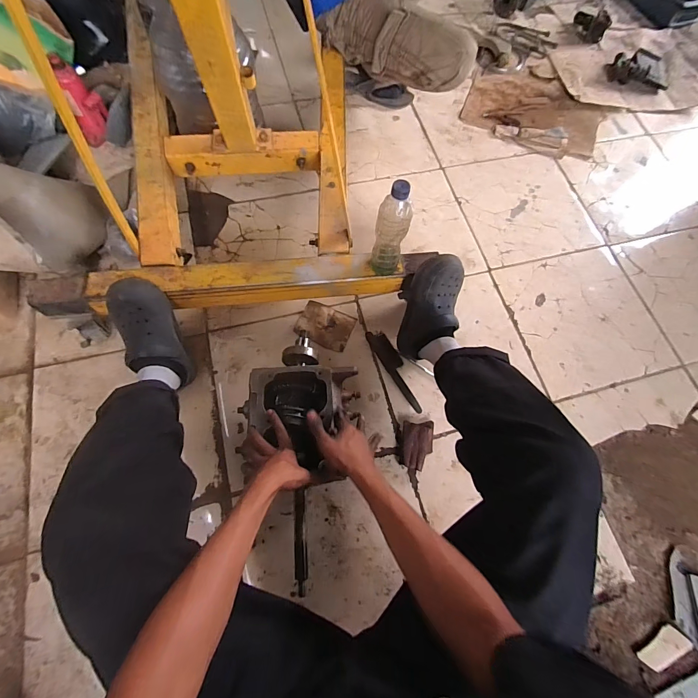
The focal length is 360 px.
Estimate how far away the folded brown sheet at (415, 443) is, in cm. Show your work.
Opposite edges: (417, 422), (417, 471)
Physical span parallel to the image plane ≈ 11.5 cm
Span in pixels = 471 - 422 = 49 px
Distance from the camera = focal length * physical span / span in pixels = 360 * 11.5 / 49 = 84.5 cm
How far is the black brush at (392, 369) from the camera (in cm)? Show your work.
Opposite edges: (367, 331), (422, 411)
Physical span parallel to the image plane ≈ 24.4 cm
Span in pixels = sqrt((422 - 367)^2 + (411 - 331)^2) = 97 px
Distance from the camera = focal length * physical span / span in pixels = 360 * 24.4 / 97 = 90.6 cm
